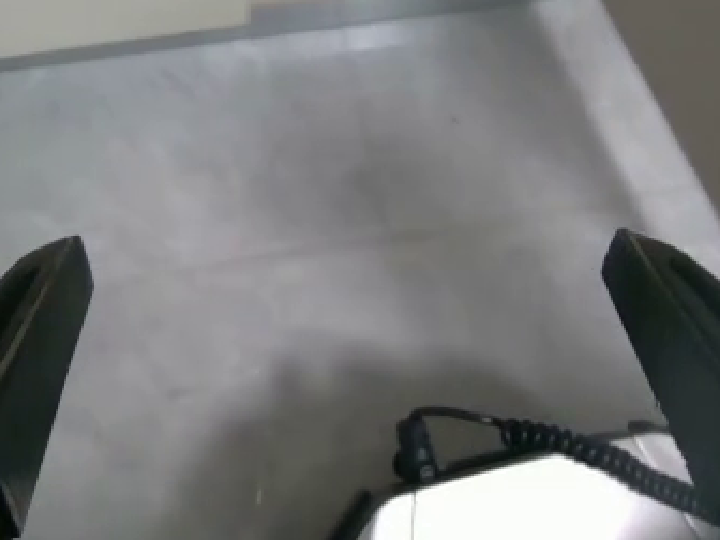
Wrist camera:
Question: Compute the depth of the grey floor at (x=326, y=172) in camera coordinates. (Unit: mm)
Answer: 808 mm.

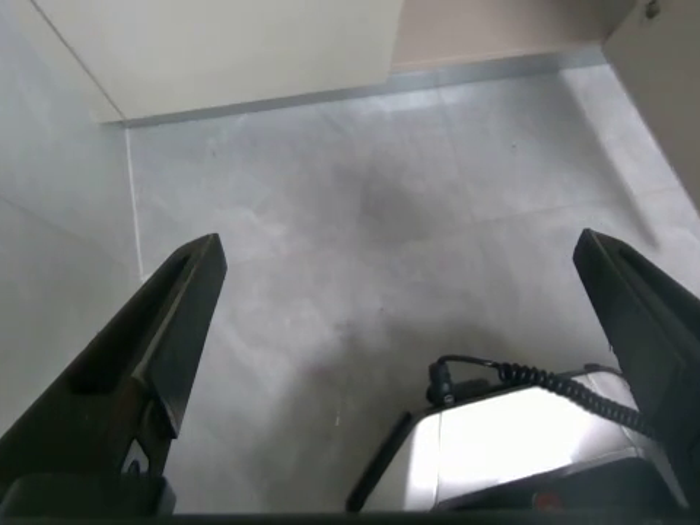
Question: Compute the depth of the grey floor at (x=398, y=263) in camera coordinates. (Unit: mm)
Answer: 789 mm.

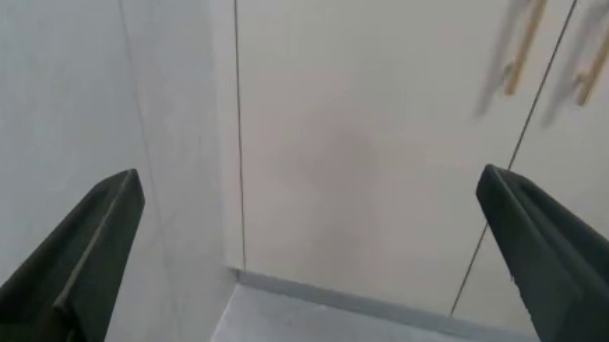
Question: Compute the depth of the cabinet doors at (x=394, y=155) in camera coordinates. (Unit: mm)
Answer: 671 mm.

